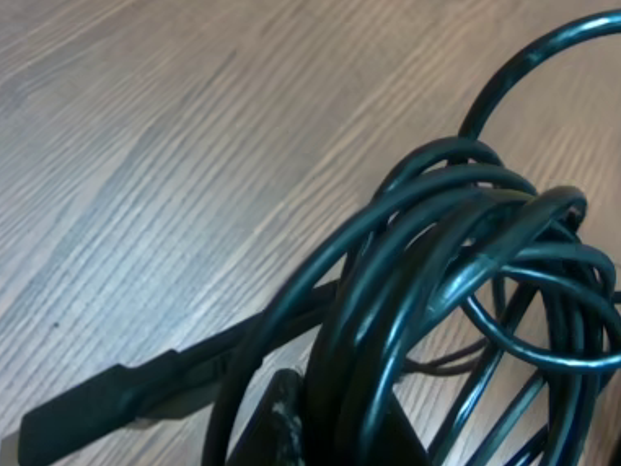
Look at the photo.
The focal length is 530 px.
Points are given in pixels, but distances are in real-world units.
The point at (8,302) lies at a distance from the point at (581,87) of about 58.5 centimetres.
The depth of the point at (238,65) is 47.2 centimetres.
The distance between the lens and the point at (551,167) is 52.8 centimetres.
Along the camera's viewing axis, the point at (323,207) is 45.4 centimetres out.
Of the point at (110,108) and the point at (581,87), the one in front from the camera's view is the point at (110,108).
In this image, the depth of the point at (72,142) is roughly 41.8 centimetres.
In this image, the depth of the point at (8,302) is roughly 37.8 centimetres.
